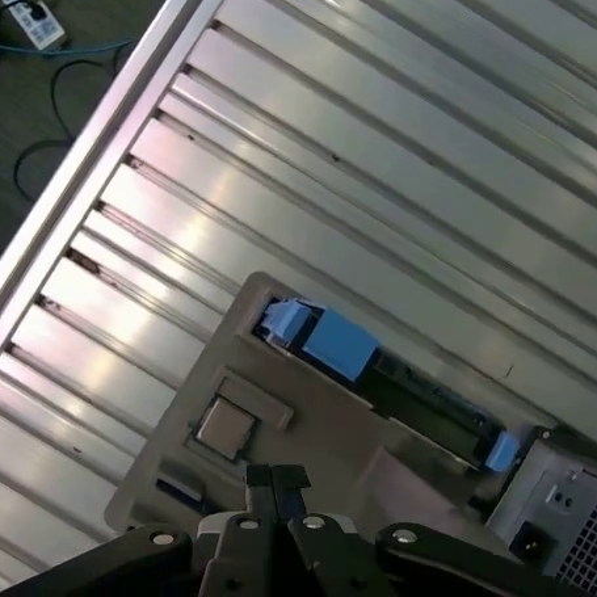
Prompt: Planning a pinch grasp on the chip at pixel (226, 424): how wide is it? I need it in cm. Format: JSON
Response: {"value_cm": 3}

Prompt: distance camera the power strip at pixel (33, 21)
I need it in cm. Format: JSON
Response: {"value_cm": 121}

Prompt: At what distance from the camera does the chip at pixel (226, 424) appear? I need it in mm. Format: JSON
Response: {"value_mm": 356}

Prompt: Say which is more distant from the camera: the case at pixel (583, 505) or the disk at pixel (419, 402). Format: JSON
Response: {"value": "case"}

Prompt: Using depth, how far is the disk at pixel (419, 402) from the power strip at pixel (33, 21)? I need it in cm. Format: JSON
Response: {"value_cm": 132}

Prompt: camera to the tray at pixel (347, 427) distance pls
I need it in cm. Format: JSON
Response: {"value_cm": 37}

